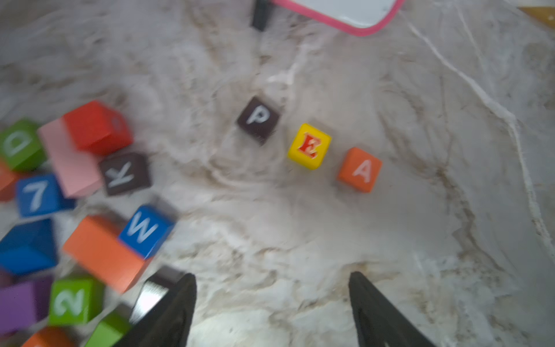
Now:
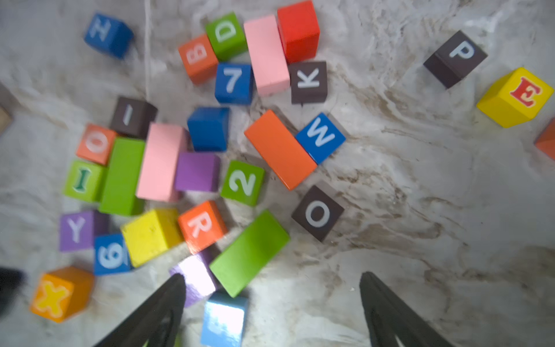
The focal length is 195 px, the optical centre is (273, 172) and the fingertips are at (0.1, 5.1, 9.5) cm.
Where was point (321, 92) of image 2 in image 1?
[140, 181]
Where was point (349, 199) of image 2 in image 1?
[194, 274]
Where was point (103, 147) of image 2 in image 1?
out of view
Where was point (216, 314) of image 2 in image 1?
out of view
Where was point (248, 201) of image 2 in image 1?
[80, 318]
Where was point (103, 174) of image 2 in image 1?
out of view
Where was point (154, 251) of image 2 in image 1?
out of view
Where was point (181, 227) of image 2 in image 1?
out of view
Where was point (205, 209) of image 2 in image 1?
[36, 342]
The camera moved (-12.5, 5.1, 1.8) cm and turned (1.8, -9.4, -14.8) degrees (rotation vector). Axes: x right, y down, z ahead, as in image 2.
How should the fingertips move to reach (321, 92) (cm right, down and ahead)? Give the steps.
Same point in image 1: (140, 181)
Lens distortion: small
Corrected for the turn = (140, 181) rotated by (-1.8, 9.4, 14.8) degrees = (183, 159)
Shift in x = 183 - 321 = -138 px
Pixels from centre = 183 - 273 = -90 px
Depth = (focal length · move right - pixels from centre · move ahead) / shift = (195 · (-12.5) - (-90) · 1.8) / (-138) = (-2437.5 - (-162)) / (-138) = -2275.5 / (-138) = 16.5 cm
Right of the camera ≈ 4.0 cm
Down from the camera ≈ -6.3 cm
Offset = (right, down, depth) - fingertips = (4.0, -6.3, 16.5) - (0.1, 5.1, 9.5) = (3.9, -11.4, 7.0) cm
Between the fingers? no
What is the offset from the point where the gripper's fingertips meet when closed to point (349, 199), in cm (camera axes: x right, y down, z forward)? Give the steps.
Same point in image 1: (194, 274)
Lens distortion: small
Corrected for the turn = (194, 274) rotated by (-1.8, 9.4, 14.8) degrees = (205, 257)
Shift in x = 205 - 349 = -144 px
Pixels from centre = 205 - 273 = -68 px
Depth = (focal length · move right - pixels from centre · move ahead) / shift = (195 · (-12.5) - (-68) · 1.8) / (-144) = (-2437.5 - (-122.4)) / (-144) = -2315.1 / (-144) = 16.1 cm
Right of the camera = (x - centre x) · depth / focal length = (349 - 273) · 16.1 / 195 = 6.3 cm
Down from the camera = (y - centre y) · depth / focal length = (199 - 172) · 16.1 / 195 = 2.2 cm
Offset = (right, down, depth) - fingertips = (6.3, 2.2, 16.1) - (0.1, 5.1, 9.5) = (6.2, -2.9, 6.6) cm
Between the fingers? no
